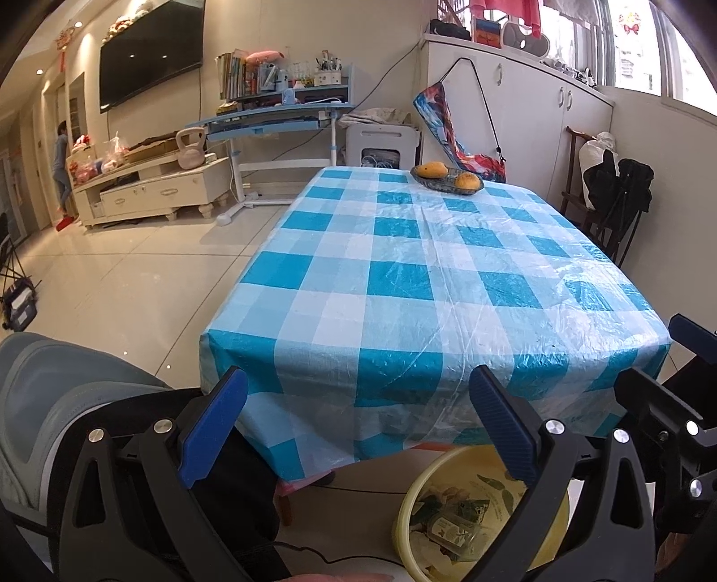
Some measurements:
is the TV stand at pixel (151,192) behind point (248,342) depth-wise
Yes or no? yes
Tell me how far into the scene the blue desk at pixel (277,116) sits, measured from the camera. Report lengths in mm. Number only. 1036
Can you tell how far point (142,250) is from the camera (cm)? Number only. 115.5
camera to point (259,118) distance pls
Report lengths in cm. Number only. 105.3
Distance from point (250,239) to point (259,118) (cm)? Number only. 58.6
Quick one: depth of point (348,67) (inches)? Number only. 43.5
